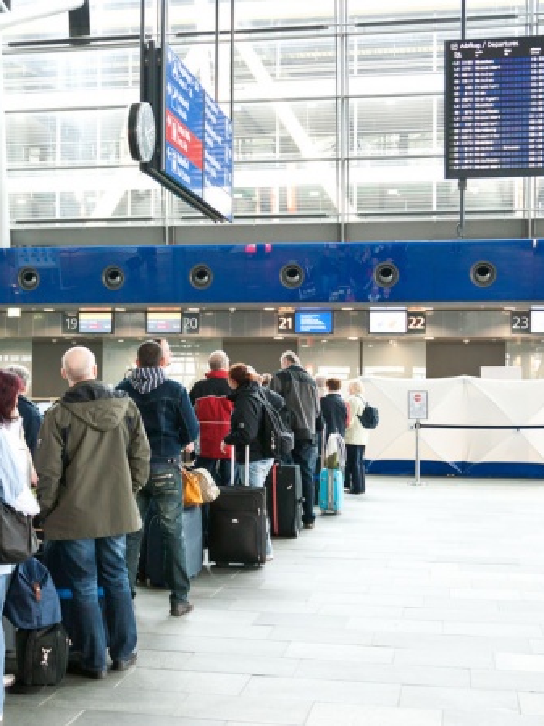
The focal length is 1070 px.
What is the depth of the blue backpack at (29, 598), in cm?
533.6
